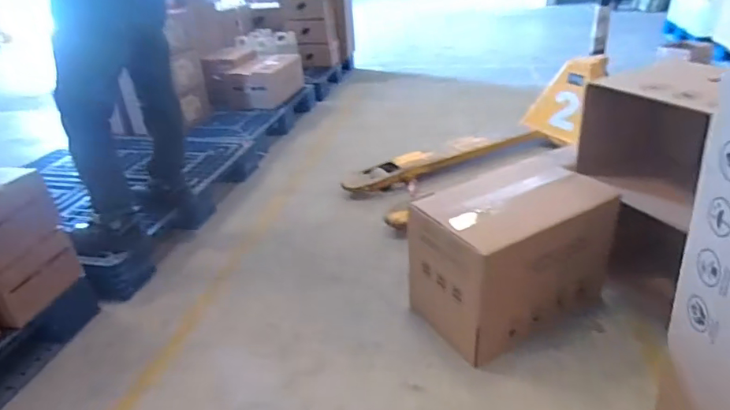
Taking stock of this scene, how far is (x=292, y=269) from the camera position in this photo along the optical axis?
5.873 feet

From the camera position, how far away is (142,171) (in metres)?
1.912

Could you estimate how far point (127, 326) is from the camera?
4.656ft

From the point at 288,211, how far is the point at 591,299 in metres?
1.236

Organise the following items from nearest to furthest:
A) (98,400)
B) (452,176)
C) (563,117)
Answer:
(98,400) < (452,176) < (563,117)

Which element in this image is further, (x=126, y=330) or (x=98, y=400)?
(x=126, y=330)

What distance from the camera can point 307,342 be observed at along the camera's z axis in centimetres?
140.7

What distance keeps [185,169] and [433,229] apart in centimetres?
128.5

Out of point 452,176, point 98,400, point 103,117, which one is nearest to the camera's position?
point 98,400

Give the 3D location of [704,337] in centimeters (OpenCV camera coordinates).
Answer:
(57.1, 22.2, 79.4)

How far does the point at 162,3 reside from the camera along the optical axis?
163.0 cm

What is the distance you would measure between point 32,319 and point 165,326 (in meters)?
0.352

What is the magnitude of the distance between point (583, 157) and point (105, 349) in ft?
5.175

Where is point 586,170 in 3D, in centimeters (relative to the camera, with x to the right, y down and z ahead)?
(71.7, -11.1, 152.5)

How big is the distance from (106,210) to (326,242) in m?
0.803

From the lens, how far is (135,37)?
5.298 feet

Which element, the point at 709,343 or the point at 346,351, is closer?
the point at 709,343

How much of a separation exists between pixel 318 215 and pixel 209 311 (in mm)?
672

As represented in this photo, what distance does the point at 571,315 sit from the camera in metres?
1.385

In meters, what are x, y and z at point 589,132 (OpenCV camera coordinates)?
(0.708, -0.230, 1.490)

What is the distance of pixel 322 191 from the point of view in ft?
7.048

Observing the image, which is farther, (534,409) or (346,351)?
(346,351)

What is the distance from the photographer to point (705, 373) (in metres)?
0.793
